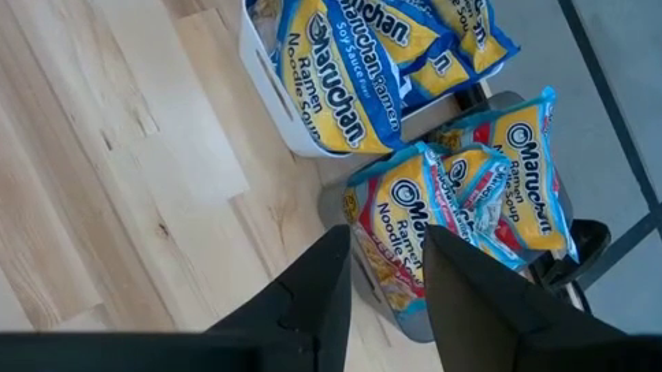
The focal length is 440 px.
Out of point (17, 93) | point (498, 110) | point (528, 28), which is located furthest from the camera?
point (528, 28)

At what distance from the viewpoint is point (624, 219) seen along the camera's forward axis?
1.656m

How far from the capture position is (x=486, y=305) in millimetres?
67

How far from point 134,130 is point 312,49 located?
16.4 cm

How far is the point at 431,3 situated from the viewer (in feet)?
1.179

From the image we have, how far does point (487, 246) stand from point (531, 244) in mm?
65

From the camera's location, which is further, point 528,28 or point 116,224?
point 528,28

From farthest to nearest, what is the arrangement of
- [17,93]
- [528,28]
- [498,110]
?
[528,28]
[498,110]
[17,93]

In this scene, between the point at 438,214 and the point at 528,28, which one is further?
the point at 528,28

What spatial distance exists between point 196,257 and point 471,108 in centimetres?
27.5

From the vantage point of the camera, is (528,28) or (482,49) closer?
(482,49)

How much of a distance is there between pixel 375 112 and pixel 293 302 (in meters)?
0.221

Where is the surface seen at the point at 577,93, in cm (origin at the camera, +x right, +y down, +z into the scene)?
(93.2, -34.8, 161.6)

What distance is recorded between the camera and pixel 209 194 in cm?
35.6

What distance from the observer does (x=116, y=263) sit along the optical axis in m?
0.329

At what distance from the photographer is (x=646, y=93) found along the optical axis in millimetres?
1752

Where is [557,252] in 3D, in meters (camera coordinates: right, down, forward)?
(0.190, 0.056, 0.366)

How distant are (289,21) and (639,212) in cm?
189.6

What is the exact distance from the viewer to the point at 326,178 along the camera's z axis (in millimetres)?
393

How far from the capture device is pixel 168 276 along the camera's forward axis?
0.341m

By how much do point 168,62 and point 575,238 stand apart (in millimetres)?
424

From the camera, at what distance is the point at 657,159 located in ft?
5.730

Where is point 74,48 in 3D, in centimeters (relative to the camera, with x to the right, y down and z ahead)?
(-19.0, -10.2, 32.7)
